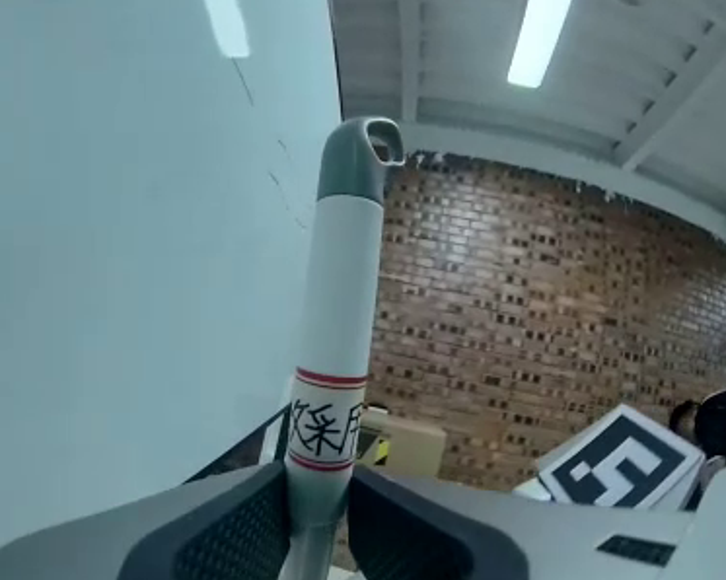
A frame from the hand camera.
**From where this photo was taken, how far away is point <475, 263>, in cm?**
174.1

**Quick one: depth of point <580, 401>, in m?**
1.519

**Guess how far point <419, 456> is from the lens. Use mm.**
1217

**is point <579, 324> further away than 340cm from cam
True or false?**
false

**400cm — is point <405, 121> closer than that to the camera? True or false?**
true

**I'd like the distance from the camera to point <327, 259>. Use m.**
0.085

